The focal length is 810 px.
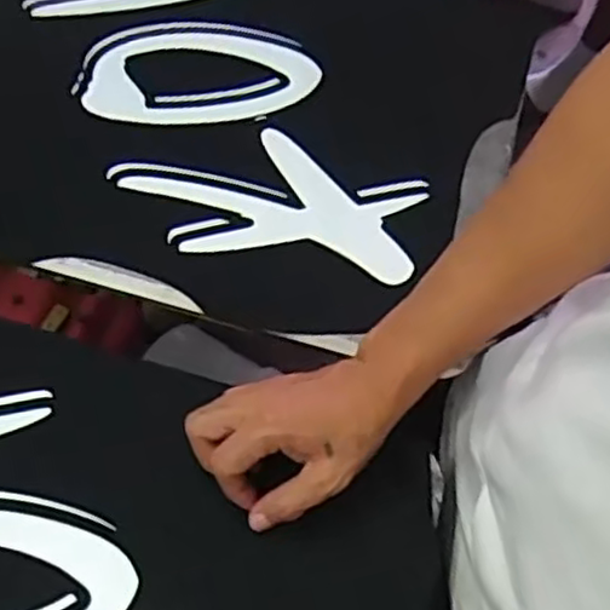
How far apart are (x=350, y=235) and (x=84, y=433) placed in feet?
0.831

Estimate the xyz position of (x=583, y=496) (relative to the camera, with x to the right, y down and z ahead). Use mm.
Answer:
(121, 84, 359)

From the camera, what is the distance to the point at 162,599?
515 millimetres

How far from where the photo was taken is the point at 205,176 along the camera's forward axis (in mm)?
672

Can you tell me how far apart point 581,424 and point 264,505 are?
9.11 inches

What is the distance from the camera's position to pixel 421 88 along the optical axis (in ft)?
3.405

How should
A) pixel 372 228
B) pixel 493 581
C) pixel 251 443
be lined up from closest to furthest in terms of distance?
1. pixel 493 581
2. pixel 251 443
3. pixel 372 228

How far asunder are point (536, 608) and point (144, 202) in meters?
0.420

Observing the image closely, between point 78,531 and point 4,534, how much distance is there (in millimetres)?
48

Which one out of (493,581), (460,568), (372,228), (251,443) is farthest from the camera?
(372,228)

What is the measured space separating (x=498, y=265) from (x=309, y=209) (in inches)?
9.02

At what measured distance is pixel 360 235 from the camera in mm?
647

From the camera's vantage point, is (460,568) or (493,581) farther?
(460,568)

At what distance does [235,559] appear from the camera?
0.532 meters

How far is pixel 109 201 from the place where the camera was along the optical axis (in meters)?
0.651

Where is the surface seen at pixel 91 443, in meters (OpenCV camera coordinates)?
(-0.149, 0.096, 0.561)

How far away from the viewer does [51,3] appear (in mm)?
742

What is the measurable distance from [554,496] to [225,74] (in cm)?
47.8

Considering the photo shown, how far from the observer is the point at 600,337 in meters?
0.365

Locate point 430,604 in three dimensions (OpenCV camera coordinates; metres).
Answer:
(0.080, 0.193, 0.528)

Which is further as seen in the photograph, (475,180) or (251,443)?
(475,180)

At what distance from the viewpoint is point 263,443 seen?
1.665ft

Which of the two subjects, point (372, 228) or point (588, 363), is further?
point (372, 228)
